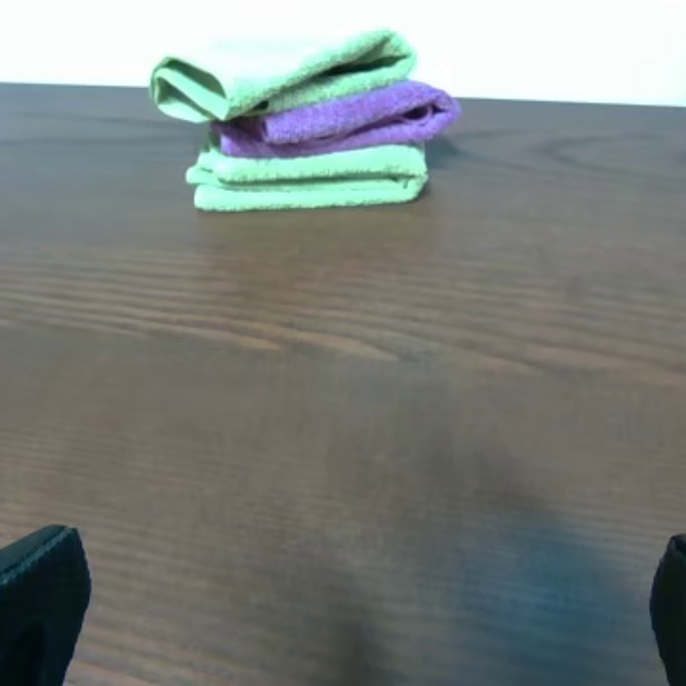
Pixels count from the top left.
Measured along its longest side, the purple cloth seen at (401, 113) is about sixteen centimetres.
